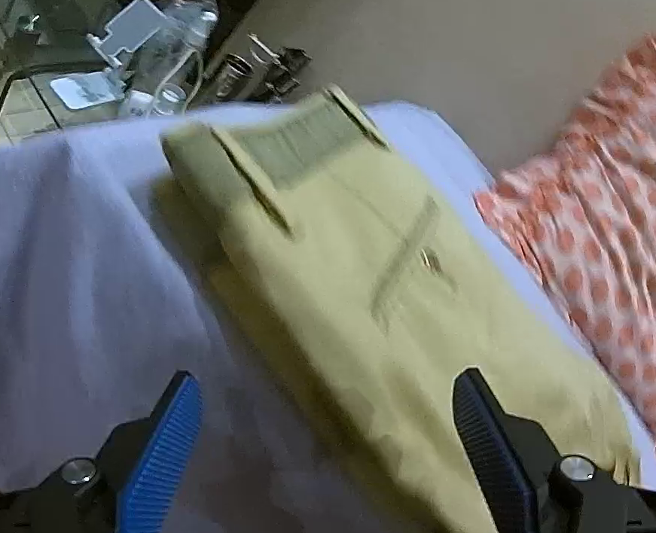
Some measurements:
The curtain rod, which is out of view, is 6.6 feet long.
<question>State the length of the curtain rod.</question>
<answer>6.6 feet</answer>
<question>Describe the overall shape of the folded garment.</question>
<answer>It is folded into a long, roughly rectangular shape.</answer>
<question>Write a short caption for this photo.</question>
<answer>Gripper above folded yellowish-green pants on a bed</answer>
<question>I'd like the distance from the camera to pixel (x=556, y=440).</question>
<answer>21.8 cm.</answer>
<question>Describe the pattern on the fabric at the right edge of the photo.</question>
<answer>It has reddish-orange dots on a paler pink background.</answer>
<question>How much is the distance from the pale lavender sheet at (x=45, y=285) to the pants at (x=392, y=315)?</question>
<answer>That's roughly 13.8 cm.</answer>
